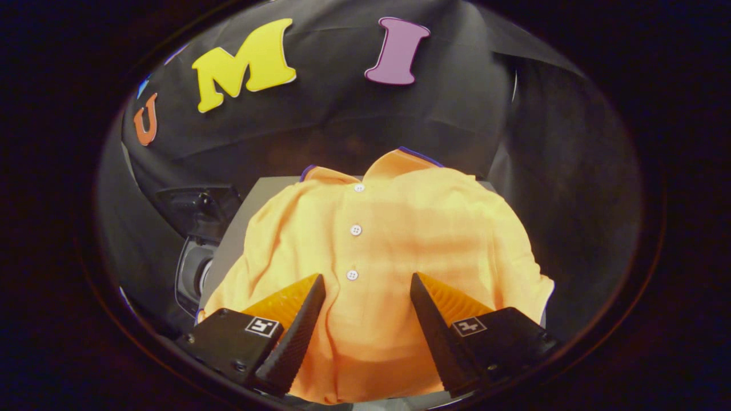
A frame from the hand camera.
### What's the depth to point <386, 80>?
0.386 m

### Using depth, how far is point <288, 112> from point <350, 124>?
0.198 m

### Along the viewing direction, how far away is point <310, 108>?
0.437 m

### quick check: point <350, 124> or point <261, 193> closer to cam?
point <261, 193>

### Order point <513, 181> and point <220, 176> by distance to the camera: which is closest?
point <513, 181>

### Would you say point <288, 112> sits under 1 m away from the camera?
yes

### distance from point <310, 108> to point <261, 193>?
0.362 m

